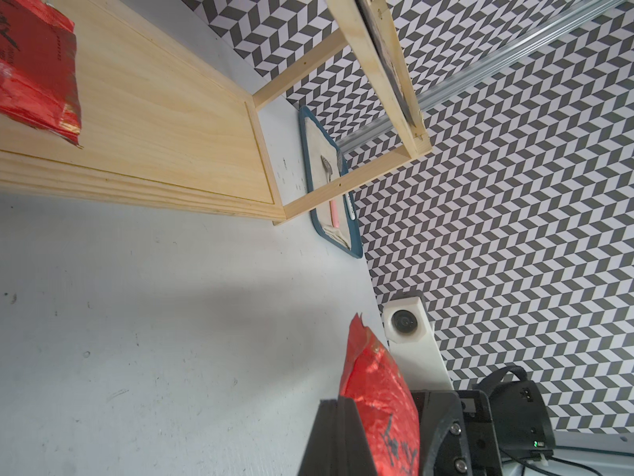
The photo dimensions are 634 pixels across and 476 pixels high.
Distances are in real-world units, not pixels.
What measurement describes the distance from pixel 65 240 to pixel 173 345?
0.343 ft

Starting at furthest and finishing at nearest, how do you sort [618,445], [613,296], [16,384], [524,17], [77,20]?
[524,17]
[613,296]
[618,445]
[77,20]
[16,384]

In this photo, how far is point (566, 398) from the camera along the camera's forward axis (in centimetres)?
55.9

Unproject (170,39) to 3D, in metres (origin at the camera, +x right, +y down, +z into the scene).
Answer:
(-0.153, -0.193, 0.298)

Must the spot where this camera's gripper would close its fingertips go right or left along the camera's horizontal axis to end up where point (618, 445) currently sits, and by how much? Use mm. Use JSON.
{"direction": "right", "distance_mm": 308}

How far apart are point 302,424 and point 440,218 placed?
58.9 centimetres

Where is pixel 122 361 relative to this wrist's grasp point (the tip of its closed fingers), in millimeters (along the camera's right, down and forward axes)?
(-142, 27, 98)

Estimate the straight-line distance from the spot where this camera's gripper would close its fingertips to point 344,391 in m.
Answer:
0.025

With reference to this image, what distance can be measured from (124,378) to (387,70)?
0.279m

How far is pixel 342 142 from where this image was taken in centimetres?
84.4

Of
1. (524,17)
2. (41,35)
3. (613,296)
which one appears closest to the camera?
(41,35)

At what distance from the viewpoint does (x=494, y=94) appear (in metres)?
0.673

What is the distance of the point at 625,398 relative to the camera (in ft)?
1.692

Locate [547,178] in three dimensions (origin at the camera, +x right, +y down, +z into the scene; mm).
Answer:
(534, -130, 611)

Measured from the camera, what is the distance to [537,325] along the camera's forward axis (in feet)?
1.951

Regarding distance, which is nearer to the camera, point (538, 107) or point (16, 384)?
point (16, 384)

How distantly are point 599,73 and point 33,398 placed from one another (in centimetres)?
97.8

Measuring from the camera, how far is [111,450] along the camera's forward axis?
0.168 metres

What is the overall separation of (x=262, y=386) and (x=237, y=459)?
6.5 cm

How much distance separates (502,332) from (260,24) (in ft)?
2.577

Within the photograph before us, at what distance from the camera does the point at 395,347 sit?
22.1 centimetres

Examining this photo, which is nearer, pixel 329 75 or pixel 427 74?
pixel 329 75

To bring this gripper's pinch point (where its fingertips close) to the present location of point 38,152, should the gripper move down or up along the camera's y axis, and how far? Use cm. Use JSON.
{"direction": "up", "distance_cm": 10.5}

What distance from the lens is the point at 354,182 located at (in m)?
0.345

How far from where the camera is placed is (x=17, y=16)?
0.547 ft

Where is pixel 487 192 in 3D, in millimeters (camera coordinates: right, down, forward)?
(430, -105, 665)
